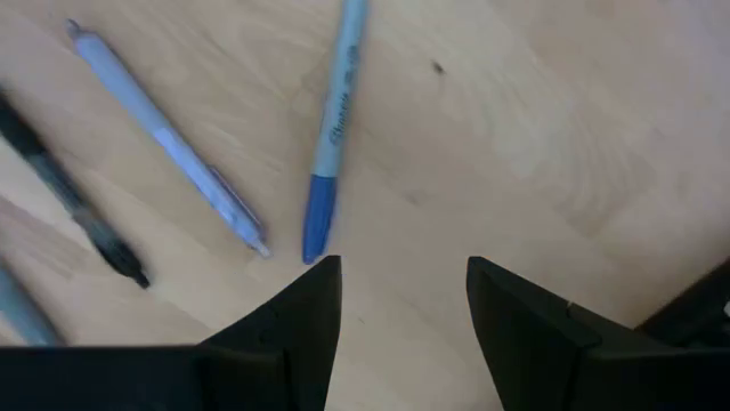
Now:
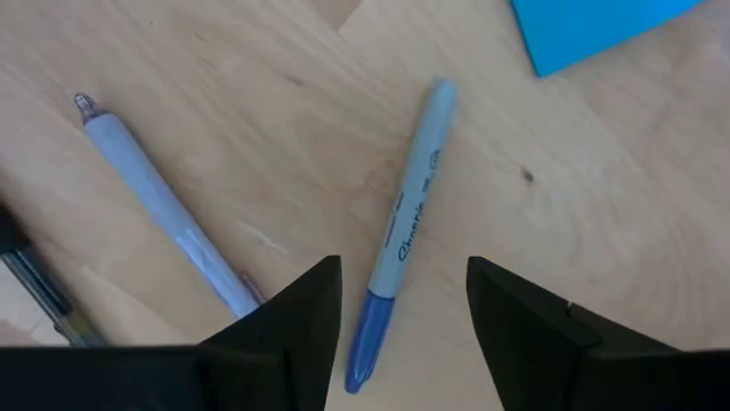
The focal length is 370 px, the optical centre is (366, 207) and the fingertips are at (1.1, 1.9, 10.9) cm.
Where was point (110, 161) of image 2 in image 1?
[98, 75]
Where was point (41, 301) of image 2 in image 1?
[59, 197]
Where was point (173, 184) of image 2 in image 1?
[150, 93]
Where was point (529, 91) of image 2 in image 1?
out of view
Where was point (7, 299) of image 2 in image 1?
[29, 191]
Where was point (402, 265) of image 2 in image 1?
[336, 149]
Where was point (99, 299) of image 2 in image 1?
[104, 196]
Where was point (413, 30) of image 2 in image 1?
out of view
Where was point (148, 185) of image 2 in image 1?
[130, 93]
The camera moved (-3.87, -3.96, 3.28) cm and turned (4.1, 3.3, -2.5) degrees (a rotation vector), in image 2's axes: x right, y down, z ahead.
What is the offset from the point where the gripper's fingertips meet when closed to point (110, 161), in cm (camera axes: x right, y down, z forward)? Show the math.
In image 1: (98, 75)
Lens distortion: small
Corrected for the turn = (98, 75) rotated by (-4.1, -3.3, 2.5) degrees = (77, 87)
Disparity in y = 87 - 161 = -74 px
Pixels from centre = 87 - 207 = -120 px
Depth = (focal length * move down - pixels from centre * move ahead) / disparity = (370 * (-3.96) - (-120) * 3.28) / (-74) = (-1465.2 - (-393.6)) / (-74) = -1071.6 / (-74) = 14.5 cm
Right of the camera = (x - centre x) * depth / focal length = (110 - 366) * 14.5 / 370 = -10.0 cm
Down from the camera = (y - centre y) * depth / focal length = (161 - 207) * 14.5 / 370 = -1.8 cm
From the fingertips = (right, down, depth) - fingertips = (-10.0, -1.8, 14.5) - (1.1, 1.9, 10.9) = (-11.1, -3.7, 3.6) cm
Between the fingers? no
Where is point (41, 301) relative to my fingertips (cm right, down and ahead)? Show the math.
In image 1: (59, 197)
Lens distortion: small
Corrected for the turn = (59, 197) rotated by (-4.1, -3.3, 2.5) degrees = (22, 209)
Disparity in y = 209 - 301 = -92 px
Pixels from centre = 209 - 207 = 2 px
Depth = (focal length * move down - pixels from centre * move ahead) / disparity = (370 * (-3.96) - 2 * 3.28) / (-92) = (-1465.2 - 6.56) / (-92) = -1471.76 / (-92) = 16.0 cm
Right of the camera: about -14.2 cm
Down from the camera: about 4.2 cm
From the fingertips = (right, down, depth) - fingertips = (-14.2, 4.2, 16.0) - (1.1, 1.9, 10.9) = (-15.3, 2.3, 5.1) cm
Between the fingers? no
